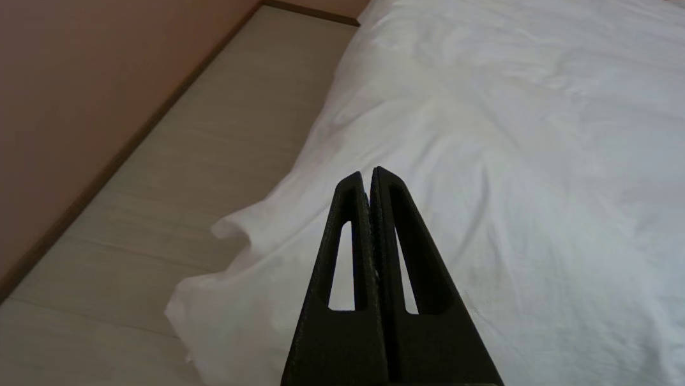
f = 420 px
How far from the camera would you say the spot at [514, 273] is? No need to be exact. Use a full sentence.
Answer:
In this image, the depth of the spot at [514, 273] is roughly 50 cm.
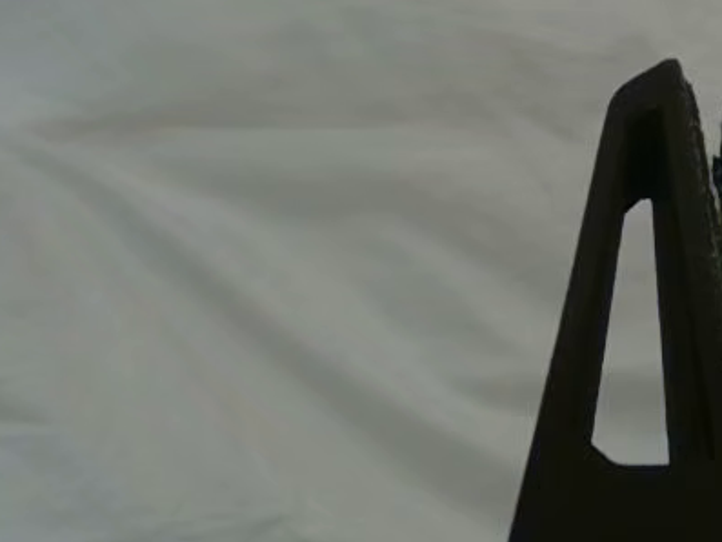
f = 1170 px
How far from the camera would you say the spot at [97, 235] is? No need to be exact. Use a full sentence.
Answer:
In this image, the depth of the spot at [97, 235] is roughly 46 cm.
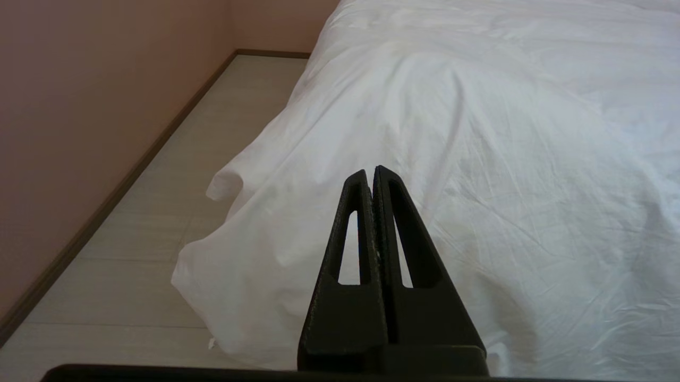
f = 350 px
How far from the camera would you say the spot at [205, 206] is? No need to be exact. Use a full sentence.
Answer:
In this image, the depth of the spot at [205, 206] is roughly 115 cm.
